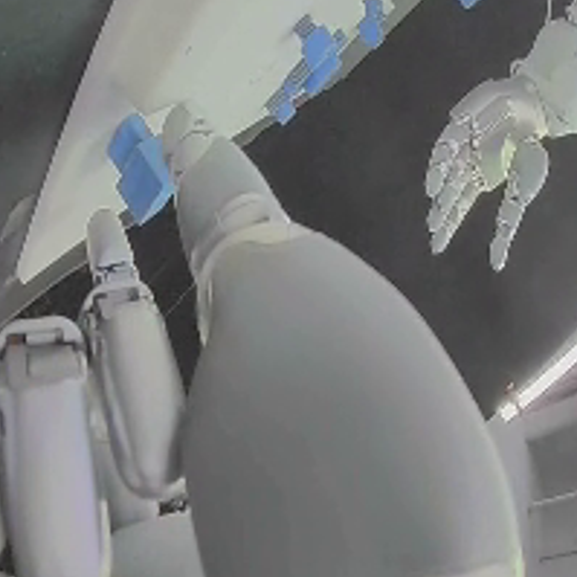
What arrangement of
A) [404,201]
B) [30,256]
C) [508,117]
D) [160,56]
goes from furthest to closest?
[404,201] → [508,117] → [30,256] → [160,56]

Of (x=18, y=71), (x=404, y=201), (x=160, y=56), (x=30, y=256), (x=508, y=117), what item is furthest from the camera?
(x=404, y=201)

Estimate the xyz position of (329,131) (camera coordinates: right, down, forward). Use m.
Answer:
(0.110, -0.322, 0.981)

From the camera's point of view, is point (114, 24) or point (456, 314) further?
point (456, 314)

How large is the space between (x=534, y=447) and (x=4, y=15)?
3.33 metres

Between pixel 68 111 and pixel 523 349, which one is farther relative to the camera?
pixel 523 349

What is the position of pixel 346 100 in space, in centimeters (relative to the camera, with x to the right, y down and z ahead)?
(15.2, -37.3, 93.4)

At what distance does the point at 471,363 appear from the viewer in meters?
1.21

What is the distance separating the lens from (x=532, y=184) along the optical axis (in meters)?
0.33

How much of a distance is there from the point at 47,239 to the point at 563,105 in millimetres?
419

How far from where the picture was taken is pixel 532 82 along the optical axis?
13.16 inches

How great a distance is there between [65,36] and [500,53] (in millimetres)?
870

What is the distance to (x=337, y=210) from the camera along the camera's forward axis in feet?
3.45

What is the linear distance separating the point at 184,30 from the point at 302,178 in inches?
37.75

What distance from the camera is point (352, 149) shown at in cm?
99.0

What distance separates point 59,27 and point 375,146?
97.2cm

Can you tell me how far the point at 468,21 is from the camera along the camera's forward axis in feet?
2.27

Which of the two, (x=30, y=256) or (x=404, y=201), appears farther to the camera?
(x=404, y=201)

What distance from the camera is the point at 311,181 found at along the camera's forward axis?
1027 millimetres

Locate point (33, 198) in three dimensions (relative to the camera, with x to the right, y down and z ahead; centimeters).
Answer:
(-9.4, -2.7, 12.3)

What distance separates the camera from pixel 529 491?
246.4 centimetres

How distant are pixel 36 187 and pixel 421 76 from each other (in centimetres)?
88.9

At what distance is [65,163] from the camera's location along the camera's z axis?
0.11 m
